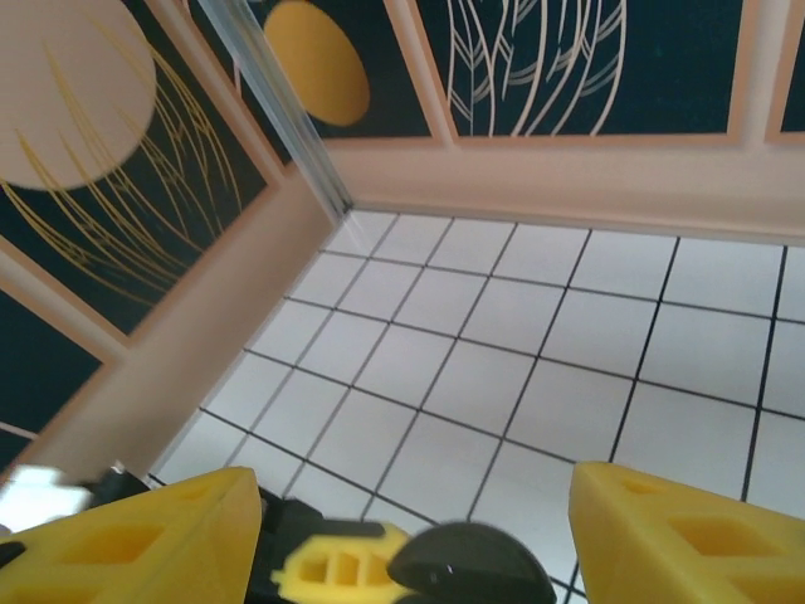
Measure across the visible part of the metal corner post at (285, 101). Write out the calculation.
Real size: about 5.6 cm
Edge pixels: (266, 114), (297, 95)
Size in the image = sqrt((297 - 266)^2 + (114 - 95)^2) = 36 px
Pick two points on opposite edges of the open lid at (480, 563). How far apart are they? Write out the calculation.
Real size: about 4.3 cm
Edge pixels: (390, 563), (538, 563)
Size in the image = 538 - 390 = 148 px
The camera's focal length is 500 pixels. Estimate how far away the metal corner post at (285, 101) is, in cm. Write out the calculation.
Depth = focal length * real size / size in the image = 500 * 5.6 / 36 = 77.8 cm
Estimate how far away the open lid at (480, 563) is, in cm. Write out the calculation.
Depth = focal length * real size / size in the image = 500 * 4.3 / 148 = 14.5 cm
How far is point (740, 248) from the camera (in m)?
0.531
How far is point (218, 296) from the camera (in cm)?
74.5
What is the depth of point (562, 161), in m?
0.612
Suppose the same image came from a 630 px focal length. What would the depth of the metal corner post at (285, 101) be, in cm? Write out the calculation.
Depth = focal length * real size / size in the image = 630 * 5.6 / 36 = 98.0 cm
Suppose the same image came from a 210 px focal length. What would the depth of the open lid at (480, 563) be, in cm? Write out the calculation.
Depth = focal length * real size / size in the image = 210 * 4.3 / 148 = 6.1 cm
